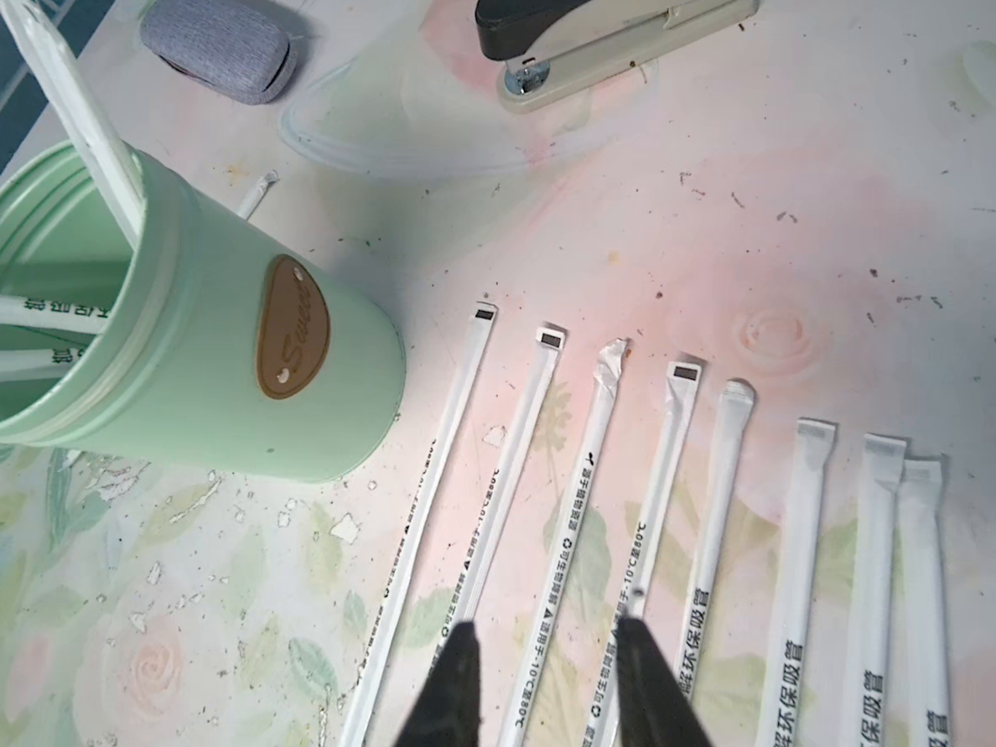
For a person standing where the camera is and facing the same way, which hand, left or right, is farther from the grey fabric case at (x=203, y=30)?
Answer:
Right.
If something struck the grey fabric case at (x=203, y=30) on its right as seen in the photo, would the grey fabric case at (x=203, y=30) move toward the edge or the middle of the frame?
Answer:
The edge.
